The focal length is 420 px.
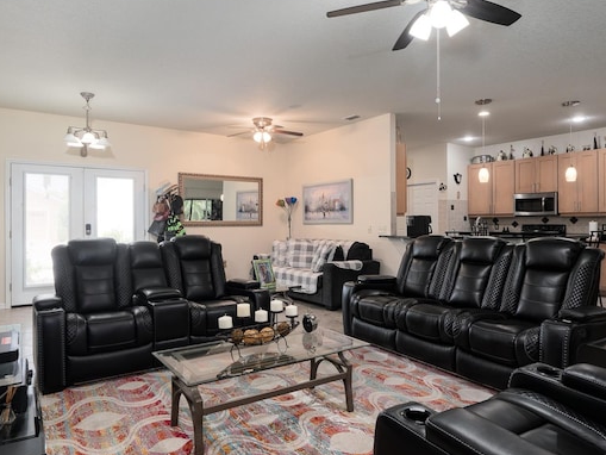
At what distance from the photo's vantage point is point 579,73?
14.5 feet

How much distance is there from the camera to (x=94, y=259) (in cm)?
370

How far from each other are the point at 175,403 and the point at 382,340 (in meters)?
1.98

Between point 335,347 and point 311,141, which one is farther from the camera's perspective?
point 311,141

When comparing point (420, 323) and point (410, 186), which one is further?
point (410, 186)

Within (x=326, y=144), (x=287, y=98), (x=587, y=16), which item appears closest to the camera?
(x=587, y=16)

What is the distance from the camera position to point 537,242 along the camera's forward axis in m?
3.46

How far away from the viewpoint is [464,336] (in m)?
3.13

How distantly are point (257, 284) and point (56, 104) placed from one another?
148 inches

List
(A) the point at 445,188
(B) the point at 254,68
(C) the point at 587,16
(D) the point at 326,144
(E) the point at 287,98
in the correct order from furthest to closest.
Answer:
(A) the point at 445,188, (D) the point at 326,144, (E) the point at 287,98, (B) the point at 254,68, (C) the point at 587,16

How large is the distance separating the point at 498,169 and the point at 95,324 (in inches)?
303

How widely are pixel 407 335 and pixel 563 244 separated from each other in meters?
1.40

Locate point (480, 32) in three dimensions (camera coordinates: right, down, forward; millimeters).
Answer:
(1457, -1603, 3476)

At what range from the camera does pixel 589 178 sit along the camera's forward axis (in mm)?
7031

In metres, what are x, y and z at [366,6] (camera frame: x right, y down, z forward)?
(0.36, -1.27, 2.40)

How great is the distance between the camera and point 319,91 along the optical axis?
4.95 m

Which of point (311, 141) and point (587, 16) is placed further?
point (311, 141)

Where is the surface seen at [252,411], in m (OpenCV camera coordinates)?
(-0.32, 1.15, 2.67)

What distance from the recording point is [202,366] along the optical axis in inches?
94.2

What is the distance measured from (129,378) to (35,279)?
3.66m

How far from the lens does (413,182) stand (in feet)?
30.5

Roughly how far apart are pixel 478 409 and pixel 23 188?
626cm

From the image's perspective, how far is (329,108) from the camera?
18.8ft
